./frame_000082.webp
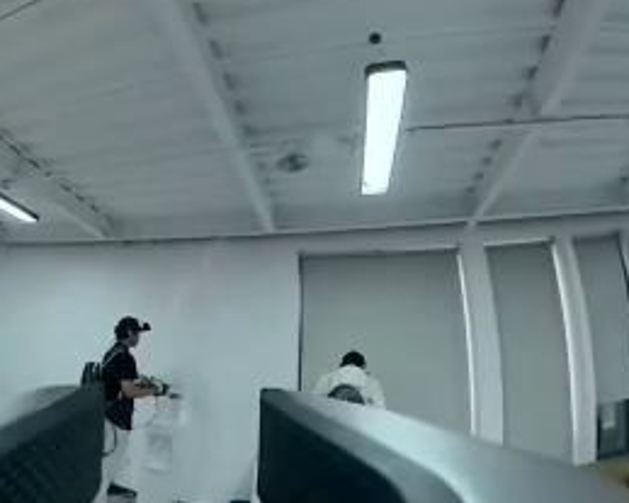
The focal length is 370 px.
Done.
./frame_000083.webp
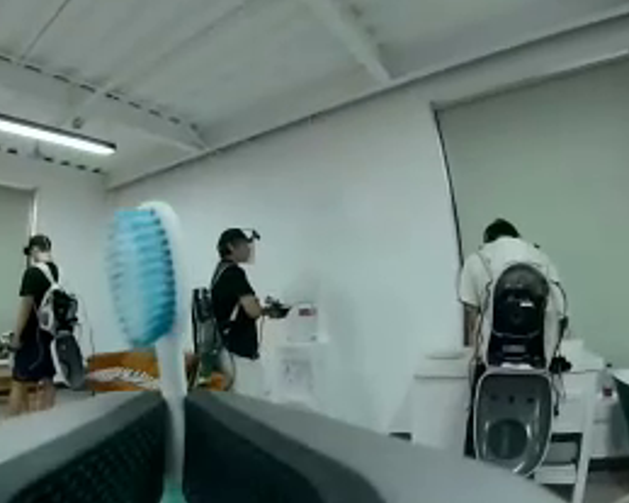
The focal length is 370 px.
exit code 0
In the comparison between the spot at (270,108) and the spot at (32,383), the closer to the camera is the spot at (32,383).
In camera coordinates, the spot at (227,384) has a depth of 2.3 meters.
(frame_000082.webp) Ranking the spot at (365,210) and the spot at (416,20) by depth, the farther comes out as the spot at (365,210).
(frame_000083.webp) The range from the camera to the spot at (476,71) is 2.5 meters.
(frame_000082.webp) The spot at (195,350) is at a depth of 3.3 meters.
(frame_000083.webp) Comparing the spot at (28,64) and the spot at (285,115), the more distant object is the spot at (285,115).
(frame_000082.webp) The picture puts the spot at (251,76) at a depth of 1.9 meters.
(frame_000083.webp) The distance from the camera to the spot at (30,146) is 3.1 meters.
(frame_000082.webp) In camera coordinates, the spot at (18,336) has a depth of 3.3 meters.
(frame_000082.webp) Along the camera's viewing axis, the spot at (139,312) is 3.4 meters out.
